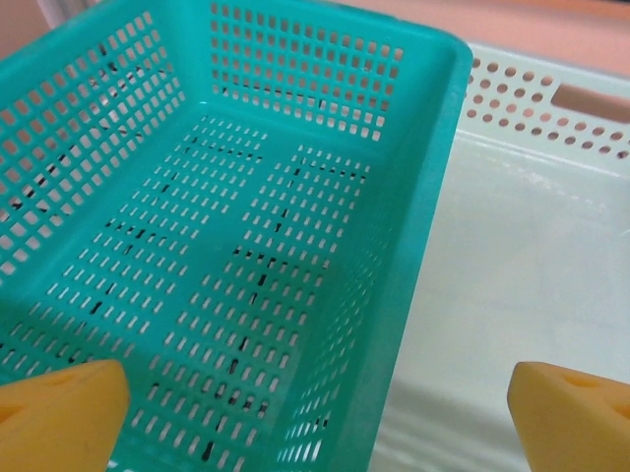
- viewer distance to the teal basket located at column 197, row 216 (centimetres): 29.7
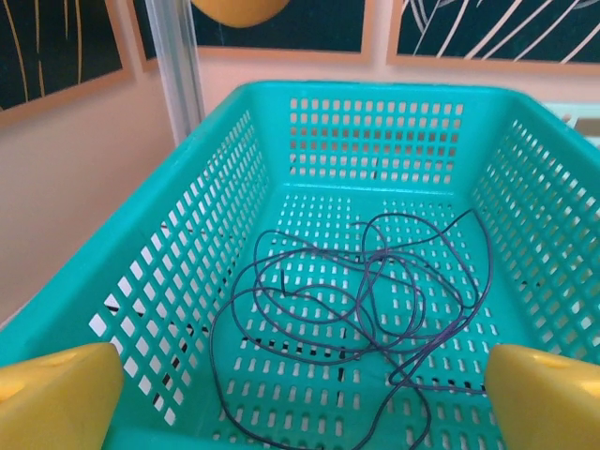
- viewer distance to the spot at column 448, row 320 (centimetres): 25.1
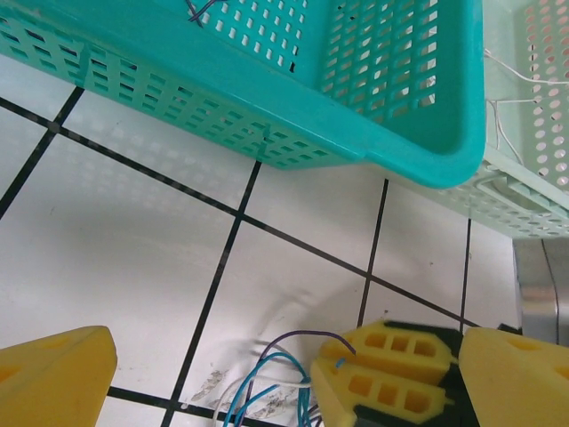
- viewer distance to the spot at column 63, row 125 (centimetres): 16.6
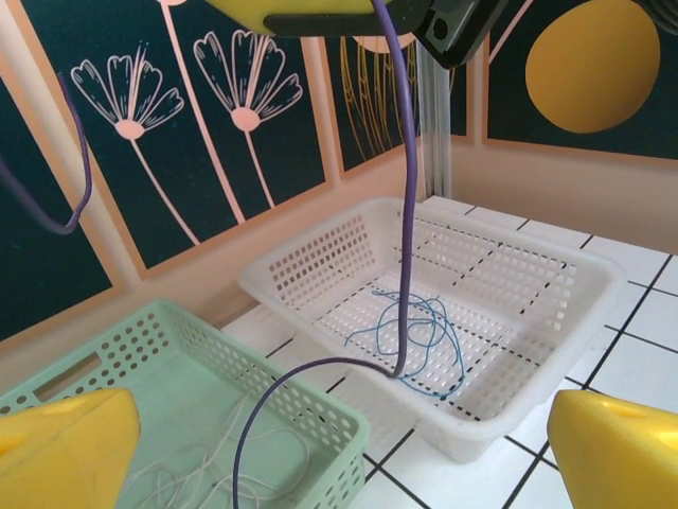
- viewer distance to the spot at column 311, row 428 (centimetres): 39.3
